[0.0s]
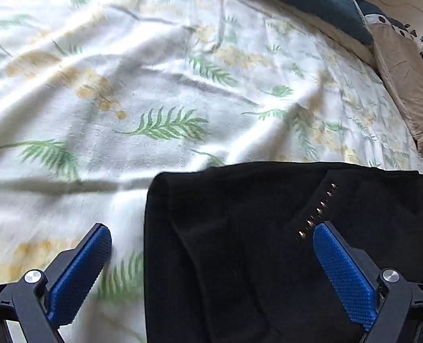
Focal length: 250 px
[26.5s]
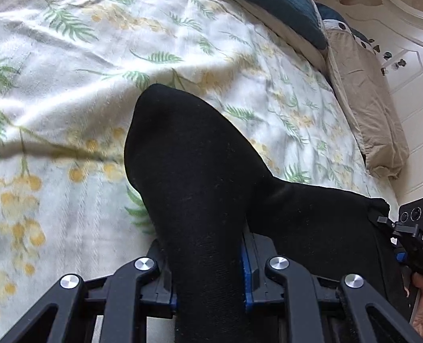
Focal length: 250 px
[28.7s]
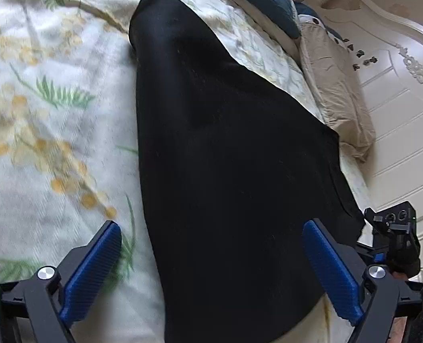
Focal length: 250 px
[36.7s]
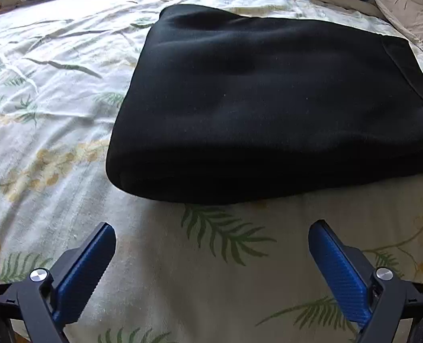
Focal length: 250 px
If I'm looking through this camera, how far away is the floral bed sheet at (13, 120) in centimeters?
16.9 cm

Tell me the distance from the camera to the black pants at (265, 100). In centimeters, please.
12.4 cm

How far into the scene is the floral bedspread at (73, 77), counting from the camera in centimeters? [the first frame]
14.1 cm

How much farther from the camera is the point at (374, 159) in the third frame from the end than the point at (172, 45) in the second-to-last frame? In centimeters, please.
36.3 cm

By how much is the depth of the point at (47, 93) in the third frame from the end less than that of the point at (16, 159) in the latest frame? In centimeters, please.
3.8 cm

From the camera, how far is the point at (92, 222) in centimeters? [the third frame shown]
10.3 cm

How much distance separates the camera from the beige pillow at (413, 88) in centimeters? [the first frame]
54.5 cm

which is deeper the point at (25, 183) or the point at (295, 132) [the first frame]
The point at (295, 132)

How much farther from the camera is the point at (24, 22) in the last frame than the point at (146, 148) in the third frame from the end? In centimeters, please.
29.5 cm

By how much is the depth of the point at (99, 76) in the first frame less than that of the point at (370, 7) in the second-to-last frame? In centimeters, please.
66.6 cm

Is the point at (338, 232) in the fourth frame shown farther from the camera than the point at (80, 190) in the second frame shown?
Yep

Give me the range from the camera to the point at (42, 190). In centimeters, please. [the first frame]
10.3 cm

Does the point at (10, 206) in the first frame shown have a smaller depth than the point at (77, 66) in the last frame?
Yep

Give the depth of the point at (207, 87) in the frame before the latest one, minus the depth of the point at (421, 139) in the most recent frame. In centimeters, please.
6.5 cm

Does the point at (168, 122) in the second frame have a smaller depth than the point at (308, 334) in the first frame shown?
Yep

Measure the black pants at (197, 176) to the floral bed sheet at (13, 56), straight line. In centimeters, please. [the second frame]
12.9 cm

